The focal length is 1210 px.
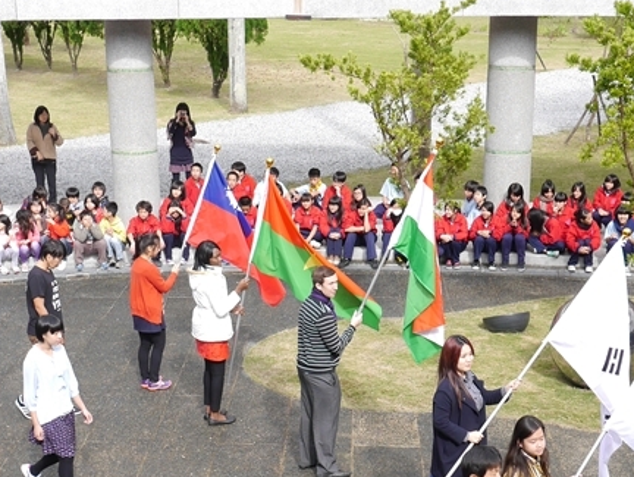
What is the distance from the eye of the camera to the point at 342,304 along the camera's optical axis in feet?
36.4

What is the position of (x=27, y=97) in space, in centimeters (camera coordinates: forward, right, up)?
(4013, -947, 456)

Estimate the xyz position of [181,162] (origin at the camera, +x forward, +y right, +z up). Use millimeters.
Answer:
(22524, -2500, 1388)

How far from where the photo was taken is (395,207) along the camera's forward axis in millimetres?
18480

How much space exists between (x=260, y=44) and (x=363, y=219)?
34084 mm

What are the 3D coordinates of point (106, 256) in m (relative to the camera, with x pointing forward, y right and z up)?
(18.70, -3.24, -0.28)

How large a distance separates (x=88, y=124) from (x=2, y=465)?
25.0 m

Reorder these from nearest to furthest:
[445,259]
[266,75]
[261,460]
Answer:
[261,460], [445,259], [266,75]

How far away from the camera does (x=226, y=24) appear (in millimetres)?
40472

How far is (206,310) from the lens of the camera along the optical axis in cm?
1156

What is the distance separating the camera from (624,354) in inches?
335

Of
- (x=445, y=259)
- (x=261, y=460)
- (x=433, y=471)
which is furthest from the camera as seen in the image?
(x=445, y=259)

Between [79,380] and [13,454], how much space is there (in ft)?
6.99

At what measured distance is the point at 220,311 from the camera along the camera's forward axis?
1151cm

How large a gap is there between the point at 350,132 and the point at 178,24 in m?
12.9

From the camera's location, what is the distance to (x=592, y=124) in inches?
1243

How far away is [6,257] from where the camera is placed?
18.4 metres

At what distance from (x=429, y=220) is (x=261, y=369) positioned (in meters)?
4.23

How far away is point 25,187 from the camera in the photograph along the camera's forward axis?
26482 mm

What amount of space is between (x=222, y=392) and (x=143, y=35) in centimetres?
899

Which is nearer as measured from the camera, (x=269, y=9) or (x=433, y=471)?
(x=433, y=471)

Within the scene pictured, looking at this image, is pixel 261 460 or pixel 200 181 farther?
pixel 200 181

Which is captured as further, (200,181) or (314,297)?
(200,181)
